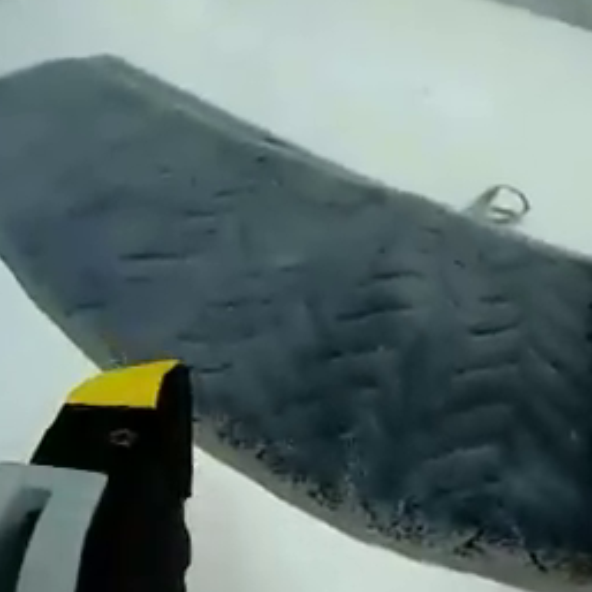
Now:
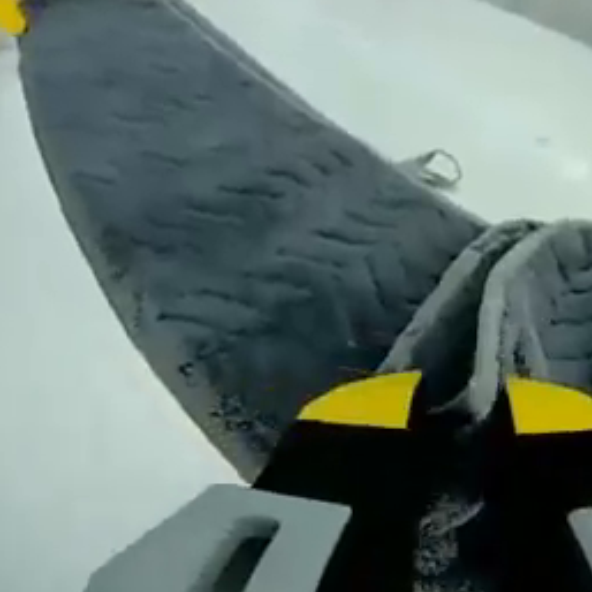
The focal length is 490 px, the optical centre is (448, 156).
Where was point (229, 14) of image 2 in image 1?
[121, 33]
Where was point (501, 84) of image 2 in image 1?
[386, 49]
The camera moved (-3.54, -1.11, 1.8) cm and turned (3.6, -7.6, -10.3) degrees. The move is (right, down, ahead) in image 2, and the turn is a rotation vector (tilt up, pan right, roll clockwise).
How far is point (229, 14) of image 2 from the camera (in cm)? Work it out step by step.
In image 1: (121, 33)
Lens distortion: too large to triangulate
Estimated depth ≈ 45.5 cm
